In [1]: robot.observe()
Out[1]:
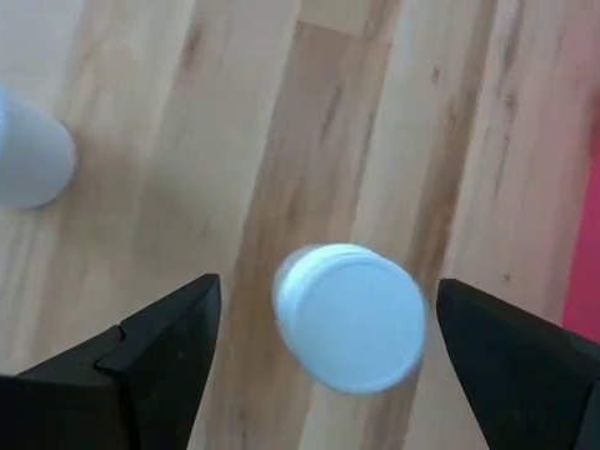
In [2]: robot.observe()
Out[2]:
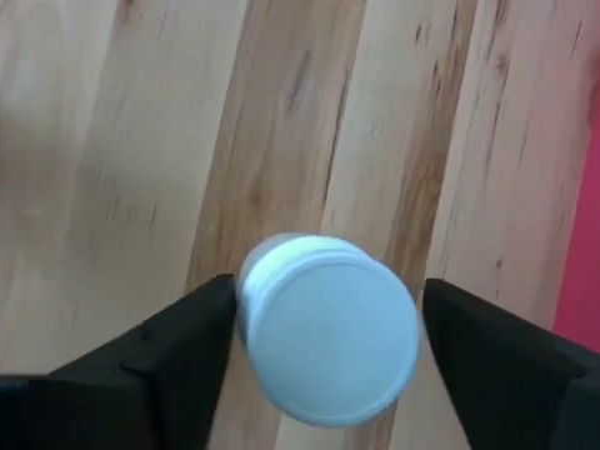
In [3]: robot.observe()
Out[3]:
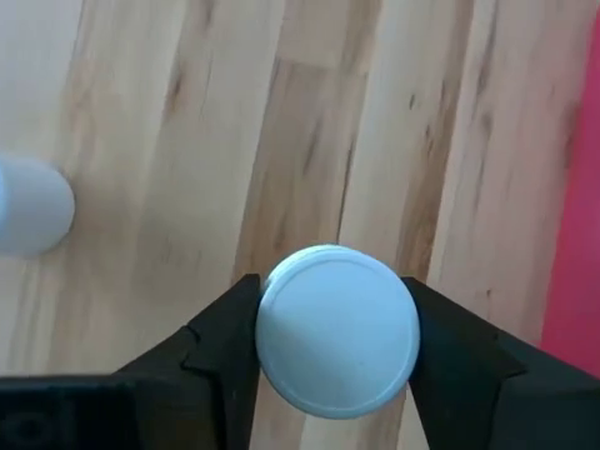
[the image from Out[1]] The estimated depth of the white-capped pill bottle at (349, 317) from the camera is 10 centimetres.
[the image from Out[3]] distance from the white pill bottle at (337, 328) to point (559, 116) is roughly 18 centimetres
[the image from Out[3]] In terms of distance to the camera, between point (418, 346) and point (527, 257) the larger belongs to point (527, 257).
